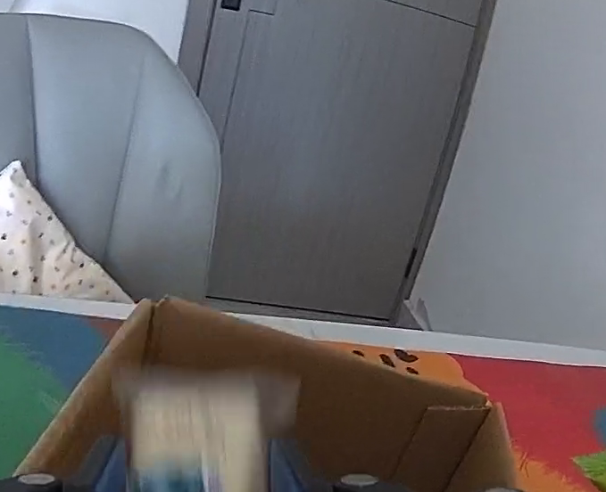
please estimate depth for point (552, 73)
1) 1.57 meters
2) 0.72 meters

1

How much further away from here is point (355, 33) than point (65, 114)?
1) 0.27 meters
2) 0.42 meters
3) 0.65 meters
4) 1.01 meters

4

How far into the scene is point (239, 274), counting from the camera?
1) 1.21 meters
2) 2.04 meters

2

How far off is point (65, 114) from point (239, 274)?
1) 2.27 meters
2) 1.27 meters

2

